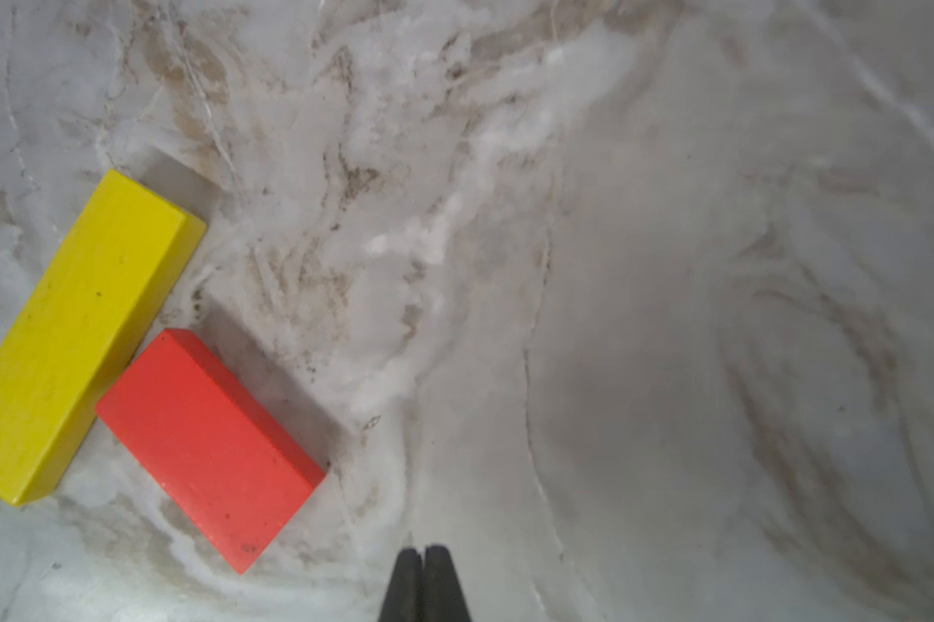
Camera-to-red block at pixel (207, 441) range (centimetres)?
Its depth is about 13.6 cm.
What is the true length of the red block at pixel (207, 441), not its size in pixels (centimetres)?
Looks like 6.0 cm.
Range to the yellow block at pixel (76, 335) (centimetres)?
Roughly 14.1 cm from the viewpoint.
